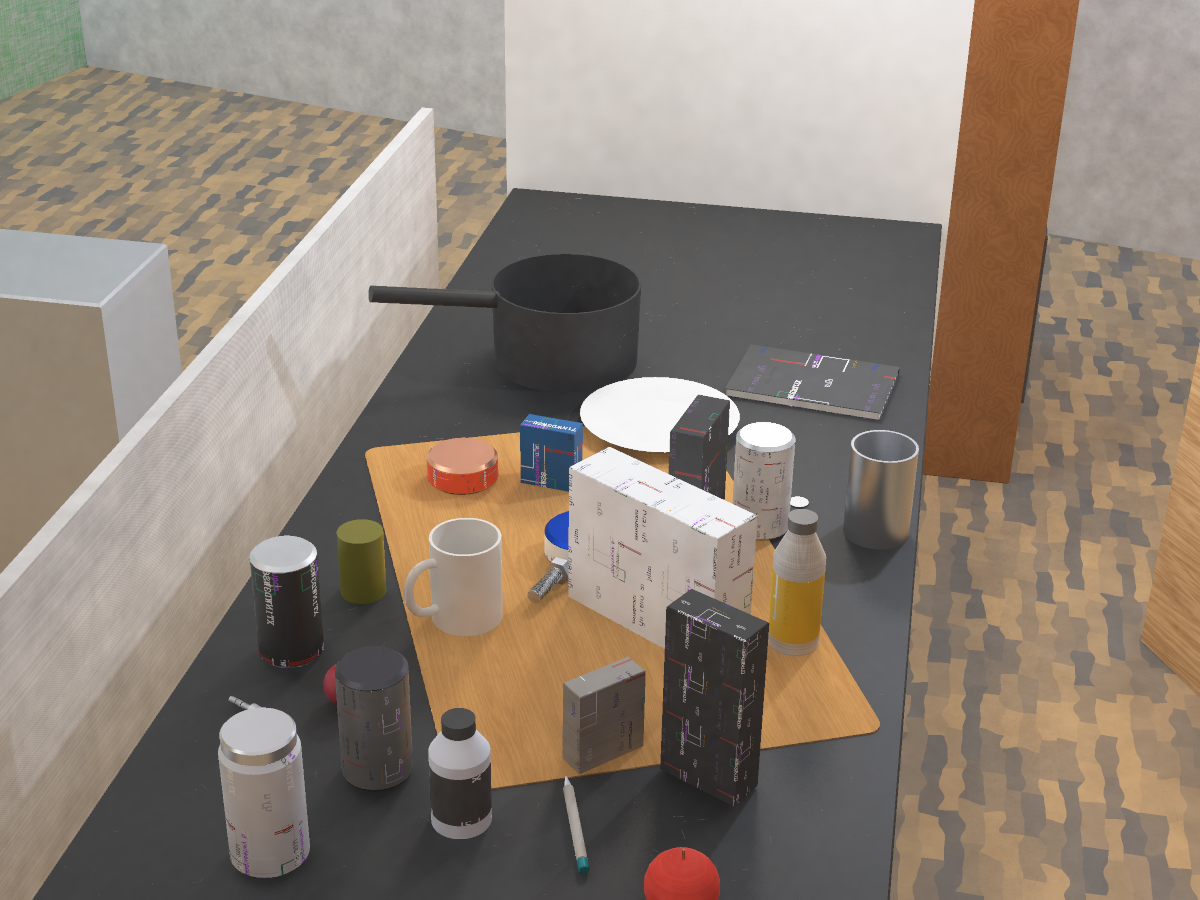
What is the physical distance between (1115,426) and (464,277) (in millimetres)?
1576

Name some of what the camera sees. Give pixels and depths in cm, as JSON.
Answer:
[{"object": "can", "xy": [764, 476], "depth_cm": 196.9}]

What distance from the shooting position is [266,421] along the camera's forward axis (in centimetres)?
234.0

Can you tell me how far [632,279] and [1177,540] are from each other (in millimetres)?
1024

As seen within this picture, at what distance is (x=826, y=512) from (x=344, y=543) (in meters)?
0.575

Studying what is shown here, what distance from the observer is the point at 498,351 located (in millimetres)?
2367

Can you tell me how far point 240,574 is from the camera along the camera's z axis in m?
2.305

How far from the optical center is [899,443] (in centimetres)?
201.1

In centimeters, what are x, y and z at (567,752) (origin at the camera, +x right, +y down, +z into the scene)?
(-3.0, 28.3, 165.9)

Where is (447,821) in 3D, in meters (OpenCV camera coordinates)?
(-0.135, 0.329, 1.567)

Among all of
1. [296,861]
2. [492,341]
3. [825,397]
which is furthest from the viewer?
[492,341]

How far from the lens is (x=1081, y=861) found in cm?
246.9

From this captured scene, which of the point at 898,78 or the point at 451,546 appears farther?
the point at 898,78

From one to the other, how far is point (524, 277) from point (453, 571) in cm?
73.0

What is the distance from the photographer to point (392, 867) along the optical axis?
1.542m

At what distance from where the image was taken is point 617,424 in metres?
2.244

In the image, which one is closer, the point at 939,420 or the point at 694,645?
the point at 694,645

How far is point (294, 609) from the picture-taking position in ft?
5.761
